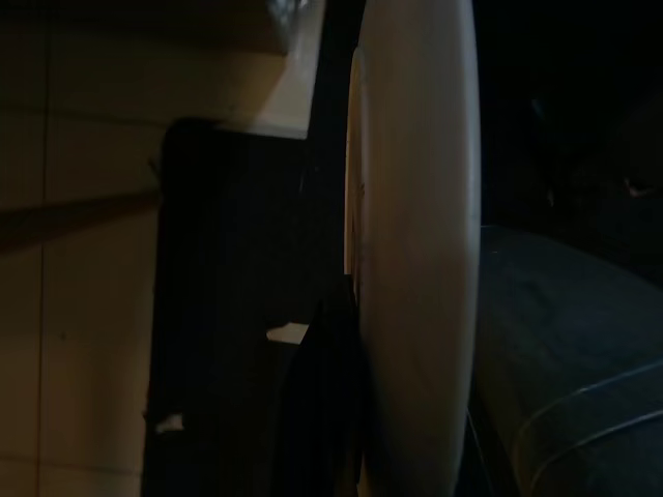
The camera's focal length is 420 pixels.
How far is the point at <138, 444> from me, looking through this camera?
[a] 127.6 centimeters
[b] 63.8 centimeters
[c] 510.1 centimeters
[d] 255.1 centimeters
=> b
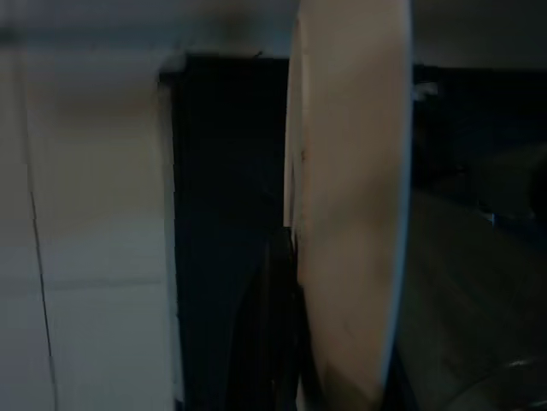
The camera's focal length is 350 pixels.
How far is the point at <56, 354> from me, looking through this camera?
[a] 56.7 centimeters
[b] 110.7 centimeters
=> a
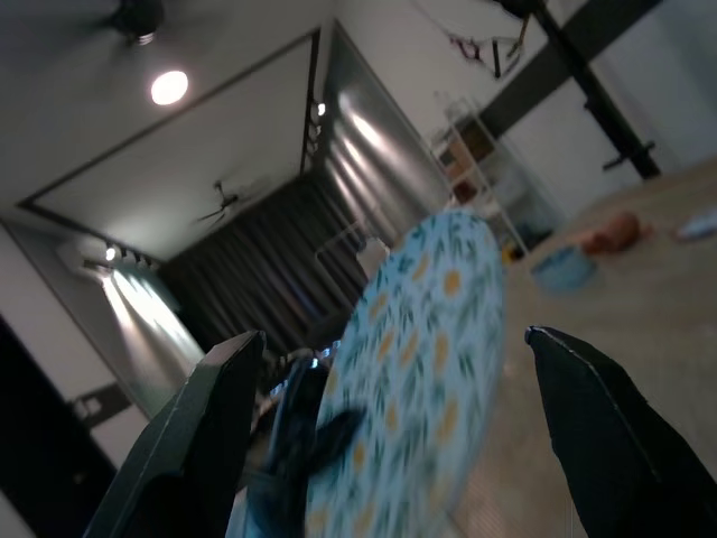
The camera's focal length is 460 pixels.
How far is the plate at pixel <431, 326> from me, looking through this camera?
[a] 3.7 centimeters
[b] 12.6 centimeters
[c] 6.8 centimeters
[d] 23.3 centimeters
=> d
